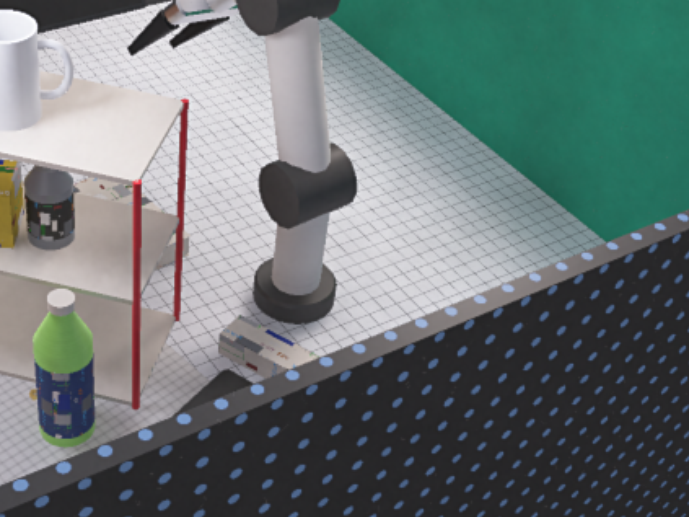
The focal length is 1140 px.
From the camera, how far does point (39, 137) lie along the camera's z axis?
121.4 centimetres

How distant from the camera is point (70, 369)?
125.4cm

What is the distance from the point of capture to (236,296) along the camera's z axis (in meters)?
1.573

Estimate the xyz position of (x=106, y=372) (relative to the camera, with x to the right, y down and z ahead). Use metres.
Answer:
(-0.299, 0.143, 1.423)

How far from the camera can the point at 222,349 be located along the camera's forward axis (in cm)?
147.5

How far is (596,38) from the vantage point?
1.661 meters

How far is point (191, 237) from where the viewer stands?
65.26 inches

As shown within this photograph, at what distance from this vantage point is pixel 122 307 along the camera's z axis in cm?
151.6

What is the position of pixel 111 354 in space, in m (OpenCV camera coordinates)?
(-0.298, 0.123, 1.448)

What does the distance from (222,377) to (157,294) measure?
185mm

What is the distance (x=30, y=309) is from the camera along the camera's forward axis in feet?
4.895
